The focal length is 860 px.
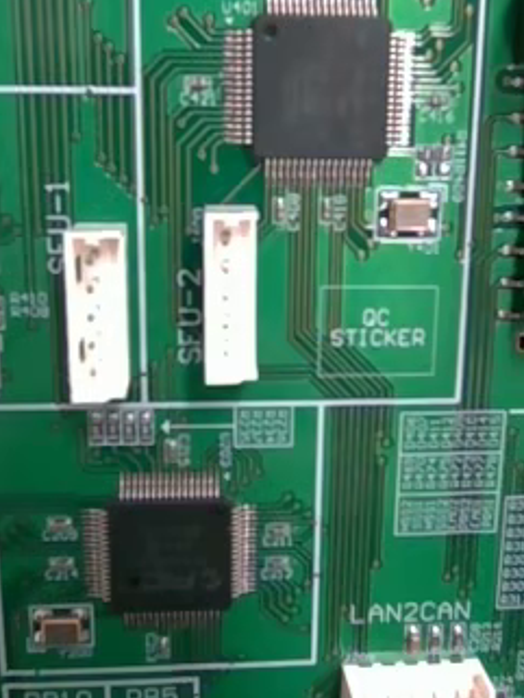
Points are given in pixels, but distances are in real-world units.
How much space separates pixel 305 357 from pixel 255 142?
0.66 inches

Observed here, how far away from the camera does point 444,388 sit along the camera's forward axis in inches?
2.69

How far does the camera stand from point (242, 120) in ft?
0.203

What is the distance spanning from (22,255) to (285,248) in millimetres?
19

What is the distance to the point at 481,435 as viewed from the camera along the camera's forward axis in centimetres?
7.0

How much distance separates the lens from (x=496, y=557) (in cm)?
7.3

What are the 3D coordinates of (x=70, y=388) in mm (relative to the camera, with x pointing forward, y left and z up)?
(61, 14, -3)

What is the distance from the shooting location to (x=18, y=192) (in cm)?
6.2

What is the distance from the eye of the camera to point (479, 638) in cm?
7.4

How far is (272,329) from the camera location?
6.6 centimetres

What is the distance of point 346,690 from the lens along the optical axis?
73 mm

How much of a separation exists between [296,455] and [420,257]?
0.018 metres

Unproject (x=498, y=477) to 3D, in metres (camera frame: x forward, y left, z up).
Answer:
(0.071, -0.020, -0.011)

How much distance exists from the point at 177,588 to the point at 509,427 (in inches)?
1.18

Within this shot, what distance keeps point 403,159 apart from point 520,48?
1.1 centimetres

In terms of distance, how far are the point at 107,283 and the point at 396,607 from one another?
0.037 m

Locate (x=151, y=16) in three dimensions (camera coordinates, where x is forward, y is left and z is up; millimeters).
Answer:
(60, 8, 23)

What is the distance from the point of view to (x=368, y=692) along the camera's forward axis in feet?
0.239
